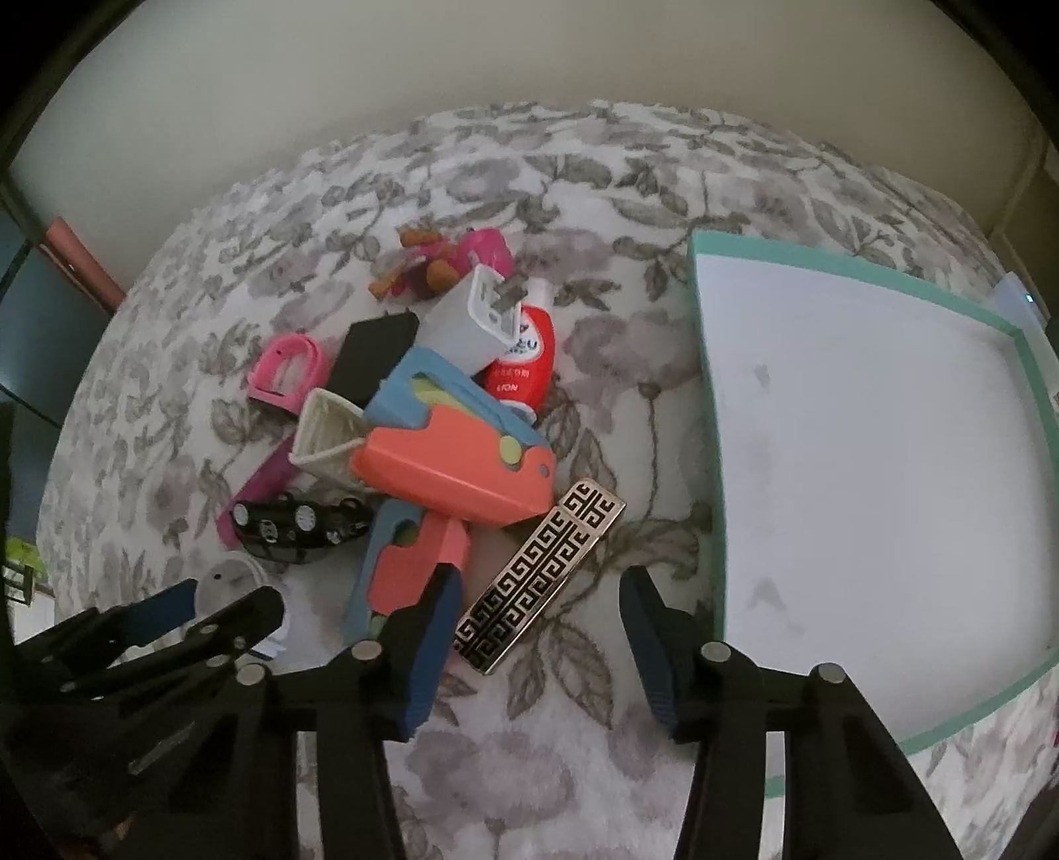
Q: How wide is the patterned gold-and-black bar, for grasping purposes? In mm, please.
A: 21
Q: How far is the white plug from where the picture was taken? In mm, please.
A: 141
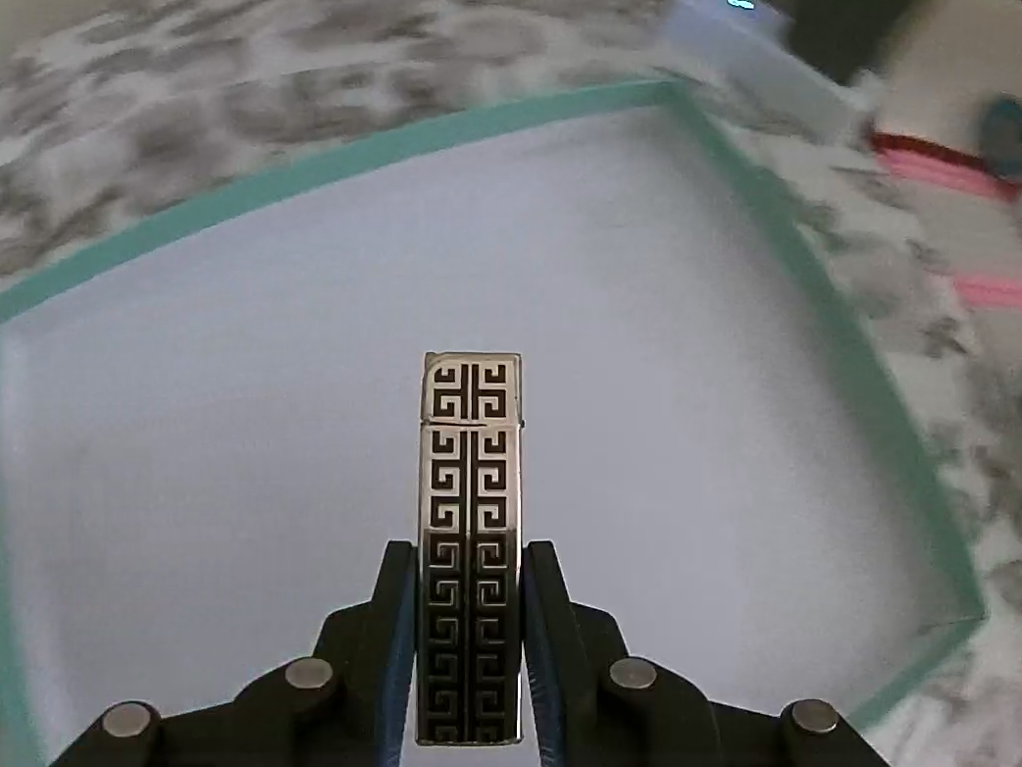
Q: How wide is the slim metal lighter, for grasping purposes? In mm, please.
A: 19
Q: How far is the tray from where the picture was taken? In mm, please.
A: 180
